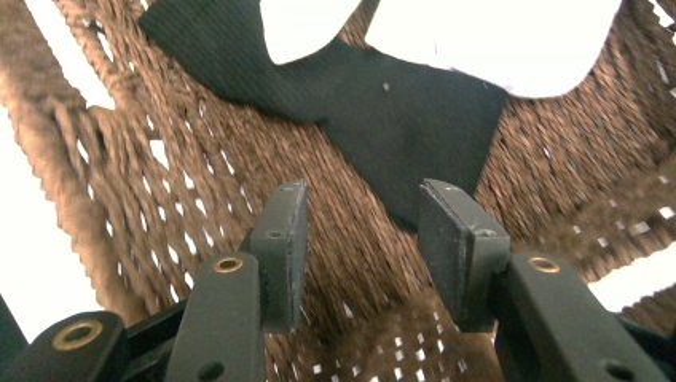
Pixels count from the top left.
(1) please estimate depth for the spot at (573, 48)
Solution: 173 millimeters.
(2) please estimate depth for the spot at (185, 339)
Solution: 52 millimeters.
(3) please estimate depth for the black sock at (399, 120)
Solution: 193 millimeters.
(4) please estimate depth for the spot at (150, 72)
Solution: 158 millimeters.
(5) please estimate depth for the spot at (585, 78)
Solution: 188 millimeters.
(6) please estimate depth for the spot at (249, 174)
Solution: 201 millimeters.
